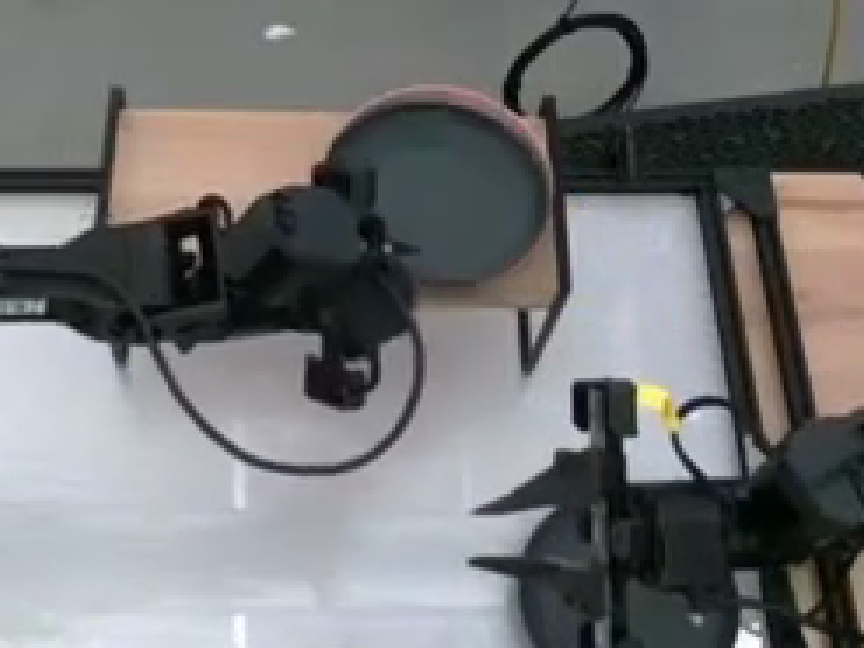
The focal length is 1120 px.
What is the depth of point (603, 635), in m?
0.658
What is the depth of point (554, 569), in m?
0.642
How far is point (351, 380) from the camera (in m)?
0.822
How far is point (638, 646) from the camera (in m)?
0.630
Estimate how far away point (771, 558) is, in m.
0.653
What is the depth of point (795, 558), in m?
0.656
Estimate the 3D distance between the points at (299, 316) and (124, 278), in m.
0.136
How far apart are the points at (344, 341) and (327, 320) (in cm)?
5.4
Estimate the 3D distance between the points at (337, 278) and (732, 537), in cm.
30.0
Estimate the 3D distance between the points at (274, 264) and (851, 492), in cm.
34.6
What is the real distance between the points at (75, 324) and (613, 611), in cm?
37.6
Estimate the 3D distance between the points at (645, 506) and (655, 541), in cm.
2.1
